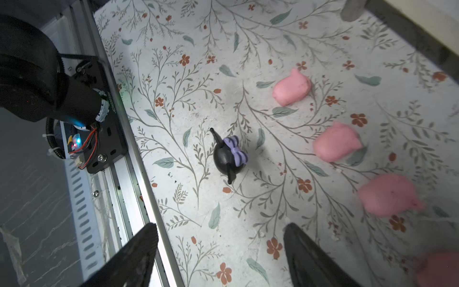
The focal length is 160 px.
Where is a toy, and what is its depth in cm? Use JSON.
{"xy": [292, 88], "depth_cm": 18.9}
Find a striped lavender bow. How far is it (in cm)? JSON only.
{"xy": [232, 141], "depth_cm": 15.8}
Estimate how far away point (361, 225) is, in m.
0.17
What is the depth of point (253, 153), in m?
0.21
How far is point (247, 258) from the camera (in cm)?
18.3
